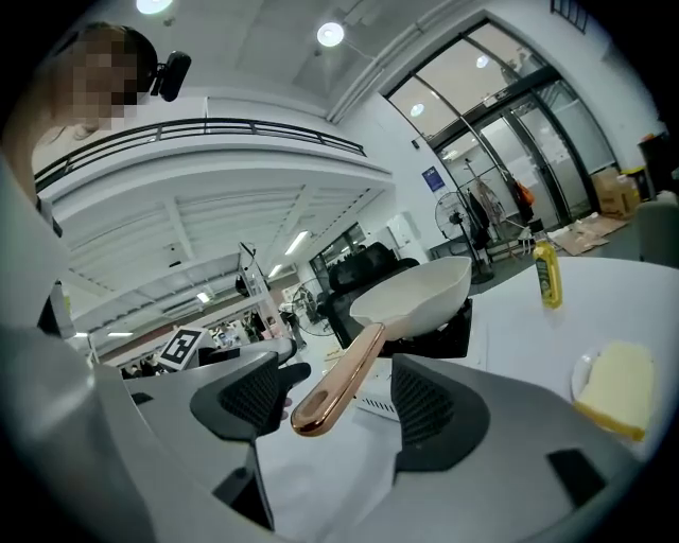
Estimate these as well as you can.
Prompt: Distance, the point at column 383, row 192 to the point at column 420, row 251, in metres? Roughly is fine. Return JSON.
Response: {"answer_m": 1.6}

Prompt: Taking depth into account, what's the distance between the point at column 459, row 239 and the point at column 470, row 351, in metres? Roughly is fine. Return JSON.
Response: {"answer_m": 3.2}

Prompt: closest to cam between the point at column 276, row 266 and the point at column 470, row 351? Return JSON.
Response: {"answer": "point at column 470, row 351"}

Prompt: Let me know whether the point at column 383, row 192 is farther from the camera than 8 metres. Return JSON.
Response: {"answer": false}

Prompt: The point at column 381, row 195 — depth, in metres? Roughly is fine. Return JSON.
Response: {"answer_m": 3.5}

Prompt: Which has more distance from the camera: the point at column 459, row 239 or the point at column 387, row 243? Return JSON.
Response: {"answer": "point at column 387, row 243"}

Prompt: How far from the camera would you say the point at column 420, row 251 is, in metres? Roughly is fine. Return JSON.
Response: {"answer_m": 3.0}

